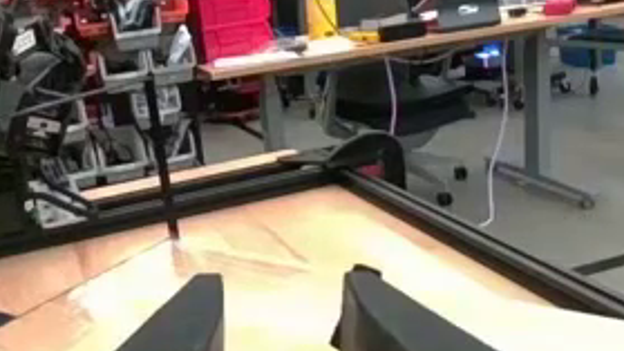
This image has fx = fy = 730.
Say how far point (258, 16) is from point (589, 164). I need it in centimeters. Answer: 176.0
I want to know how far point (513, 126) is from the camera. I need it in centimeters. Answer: 381.8
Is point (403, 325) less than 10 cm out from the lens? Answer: yes
